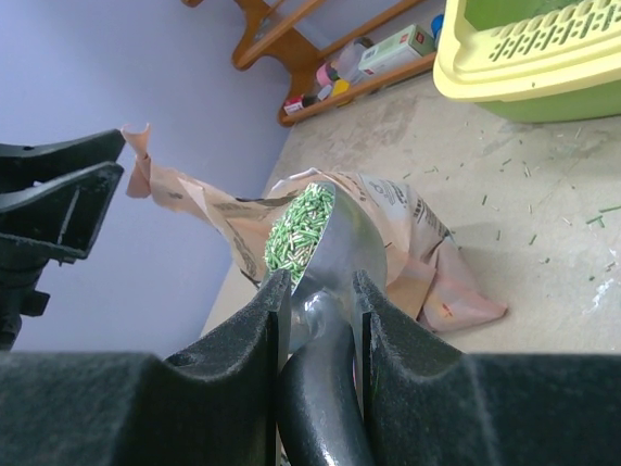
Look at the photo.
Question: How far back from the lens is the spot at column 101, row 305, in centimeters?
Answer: 76.3 centimeters

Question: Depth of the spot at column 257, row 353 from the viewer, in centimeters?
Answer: 8.0 centimeters

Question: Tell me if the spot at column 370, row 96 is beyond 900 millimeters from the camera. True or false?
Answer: false

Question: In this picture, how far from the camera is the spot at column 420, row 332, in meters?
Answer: 0.090 meters

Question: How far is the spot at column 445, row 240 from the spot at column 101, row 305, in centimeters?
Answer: 63.8 centimeters

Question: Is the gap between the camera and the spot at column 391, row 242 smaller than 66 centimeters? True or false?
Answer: true

